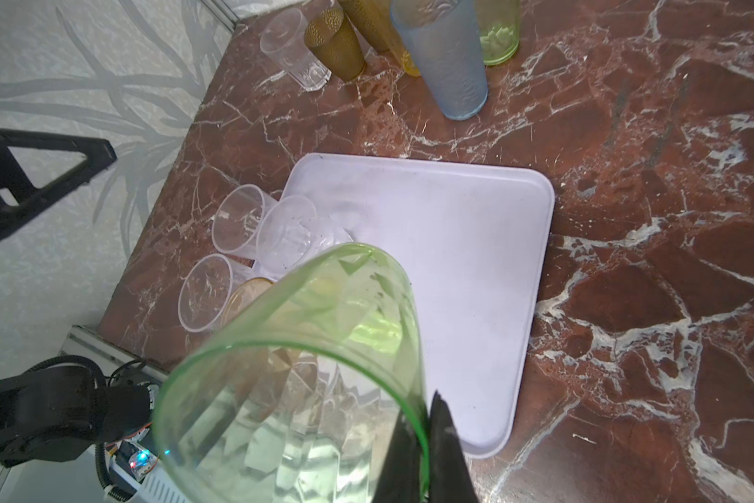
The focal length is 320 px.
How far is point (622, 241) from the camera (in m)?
0.299
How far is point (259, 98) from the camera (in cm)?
62.2
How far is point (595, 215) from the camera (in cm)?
31.5
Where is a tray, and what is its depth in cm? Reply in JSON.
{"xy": [460, 220], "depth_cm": 36.6}
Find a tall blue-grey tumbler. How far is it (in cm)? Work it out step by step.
Position in the image: (432, 4)
Edges: (406, 48), (478, 35)
Size in the image = √((478 − 406)² + (48 − 35)²) = 73 px
Real size ≈ 7.5 cm
Distance = focal length × real size ÷ size in the image = 320 × 7.5 ÷ 73 = 32.9 cm
